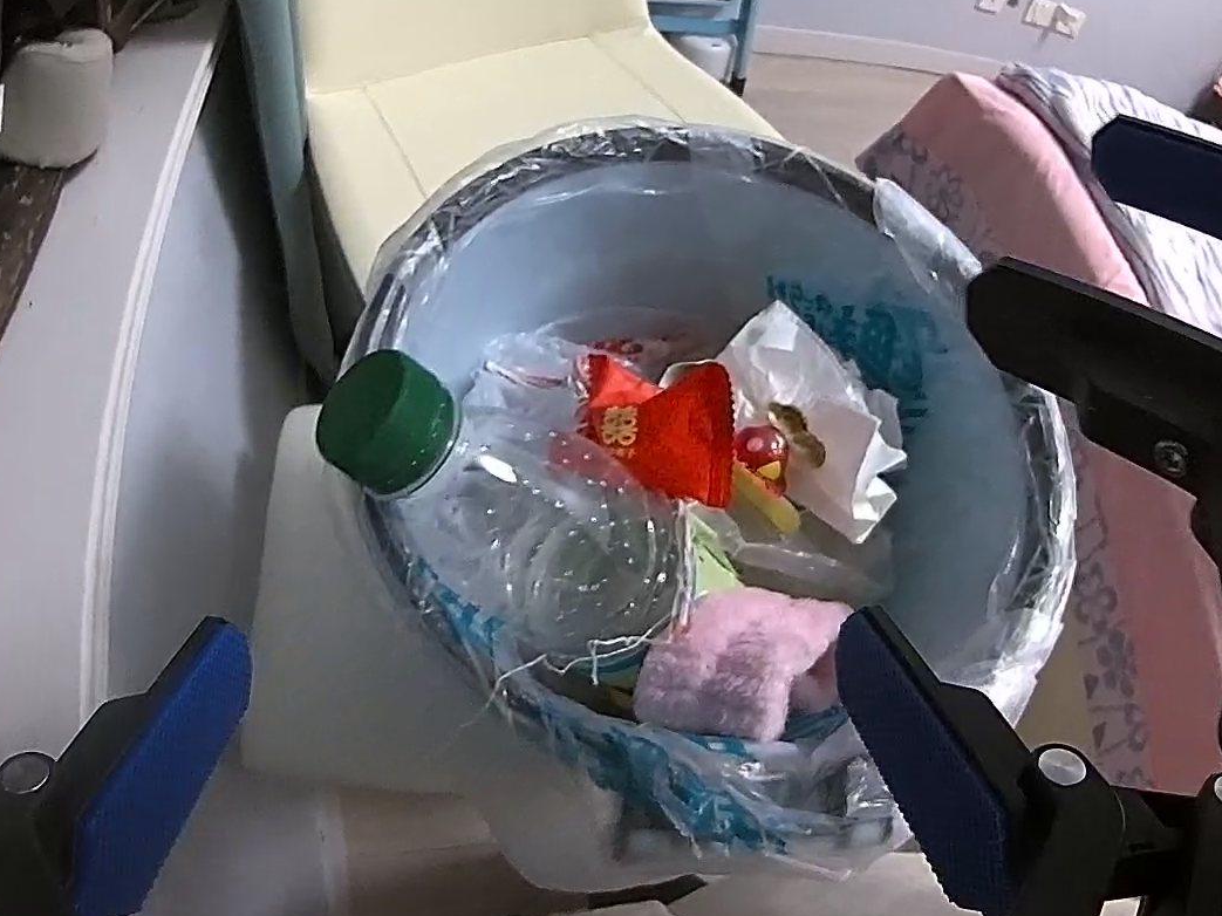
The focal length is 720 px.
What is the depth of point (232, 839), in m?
0.41
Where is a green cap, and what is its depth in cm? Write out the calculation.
Location: (387, 421)
Edge pixels: (350, 476), (427, 368)
Size in the image = √((427 - 350)² + (476 - 368)²) = 133 px
Real size ≈ 3.1 cm
Depth = focal length · real size / size in the image = 720 · 3.1 / 133 = 16.8 cm
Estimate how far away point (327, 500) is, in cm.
53.4
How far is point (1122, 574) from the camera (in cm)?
57.8
